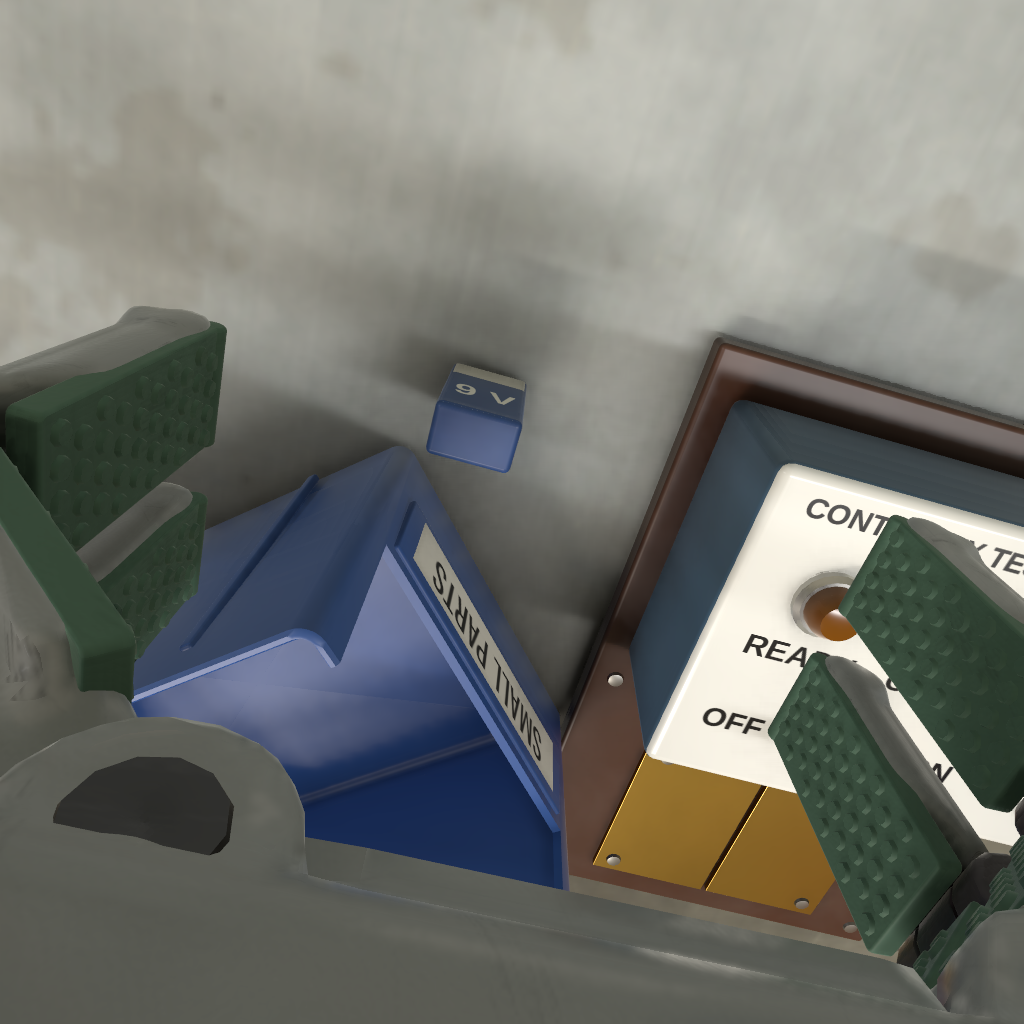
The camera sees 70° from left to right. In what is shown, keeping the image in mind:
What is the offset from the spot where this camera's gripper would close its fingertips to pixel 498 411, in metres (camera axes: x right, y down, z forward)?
(-0.007, -0.037, 0.089)

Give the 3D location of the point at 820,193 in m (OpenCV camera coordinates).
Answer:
(0.096, -0.099, 0.227)

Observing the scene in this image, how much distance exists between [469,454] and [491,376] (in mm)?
41

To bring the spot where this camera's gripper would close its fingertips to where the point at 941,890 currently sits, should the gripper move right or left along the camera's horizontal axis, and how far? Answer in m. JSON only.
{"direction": "right", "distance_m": 0.054}

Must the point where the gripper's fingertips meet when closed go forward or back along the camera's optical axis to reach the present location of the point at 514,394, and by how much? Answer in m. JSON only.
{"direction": "forward", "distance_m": 0.108}

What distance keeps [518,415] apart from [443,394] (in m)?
0.023

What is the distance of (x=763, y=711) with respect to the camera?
0.743 ft

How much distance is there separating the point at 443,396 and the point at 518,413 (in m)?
0.023

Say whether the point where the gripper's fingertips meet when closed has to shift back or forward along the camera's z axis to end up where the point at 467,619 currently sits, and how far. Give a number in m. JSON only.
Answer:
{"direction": "forward", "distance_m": 0.117}

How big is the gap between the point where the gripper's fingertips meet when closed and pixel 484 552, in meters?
0.161

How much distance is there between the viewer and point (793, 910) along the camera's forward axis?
1.149 feet

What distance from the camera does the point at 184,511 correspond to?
119 mm

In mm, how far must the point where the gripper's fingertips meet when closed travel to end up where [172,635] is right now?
113

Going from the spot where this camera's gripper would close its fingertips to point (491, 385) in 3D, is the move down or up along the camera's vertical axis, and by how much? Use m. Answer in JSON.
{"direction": "up", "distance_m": 0.049}

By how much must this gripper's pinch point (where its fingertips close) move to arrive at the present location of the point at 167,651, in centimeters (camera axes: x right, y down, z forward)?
(-8.9, 2.7, 5.2)

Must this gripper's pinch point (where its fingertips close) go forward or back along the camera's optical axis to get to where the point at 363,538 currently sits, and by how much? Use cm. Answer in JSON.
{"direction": "forward", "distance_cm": 7.1}

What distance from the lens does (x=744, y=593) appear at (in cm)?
20.8

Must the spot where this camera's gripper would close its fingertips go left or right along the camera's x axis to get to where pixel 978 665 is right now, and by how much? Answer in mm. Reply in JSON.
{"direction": "right", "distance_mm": 59}

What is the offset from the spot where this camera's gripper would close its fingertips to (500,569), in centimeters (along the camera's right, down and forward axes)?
(-0.8, 1.6, 16.3)

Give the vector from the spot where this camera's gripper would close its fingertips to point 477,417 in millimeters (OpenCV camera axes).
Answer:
(-13, -35, 85)
